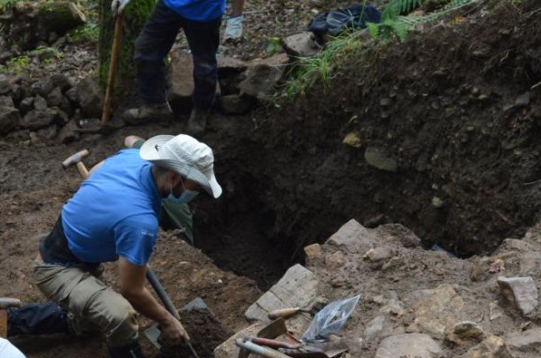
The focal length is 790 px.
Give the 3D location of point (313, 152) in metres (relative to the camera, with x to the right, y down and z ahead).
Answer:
(0.33, -0.20, 6.01)

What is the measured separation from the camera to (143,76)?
609 cm

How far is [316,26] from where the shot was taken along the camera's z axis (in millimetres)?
6394

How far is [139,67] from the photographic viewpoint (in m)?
6.05

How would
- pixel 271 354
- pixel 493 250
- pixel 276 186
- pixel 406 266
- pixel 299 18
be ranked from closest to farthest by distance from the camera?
1. pixel 271 354
2. pixel 406 266
3. pixel 493 250
4. pixel 276 186
5. pixel 299 18

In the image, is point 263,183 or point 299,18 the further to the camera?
point 299,18

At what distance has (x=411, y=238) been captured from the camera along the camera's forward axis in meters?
4.17

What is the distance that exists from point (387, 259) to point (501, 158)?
155 centimetres

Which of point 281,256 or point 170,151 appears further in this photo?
point 281,256

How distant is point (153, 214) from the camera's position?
12.3ft

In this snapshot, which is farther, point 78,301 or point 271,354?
point 78,301

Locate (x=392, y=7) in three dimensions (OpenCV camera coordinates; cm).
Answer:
(88, -124, 566)

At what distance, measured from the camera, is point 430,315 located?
125 inches

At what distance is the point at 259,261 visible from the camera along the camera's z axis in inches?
250

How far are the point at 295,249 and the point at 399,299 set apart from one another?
2809 mm

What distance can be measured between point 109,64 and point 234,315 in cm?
262

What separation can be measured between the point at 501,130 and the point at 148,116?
9.03 ft

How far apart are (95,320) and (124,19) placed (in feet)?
10.4

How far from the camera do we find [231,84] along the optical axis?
6325 mm

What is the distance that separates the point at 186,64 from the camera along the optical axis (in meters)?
6.43

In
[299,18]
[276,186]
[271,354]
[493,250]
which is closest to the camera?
[271,354]

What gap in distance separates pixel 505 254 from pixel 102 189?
73.9 inches

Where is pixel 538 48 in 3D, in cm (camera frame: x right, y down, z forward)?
(162, -79, 478)
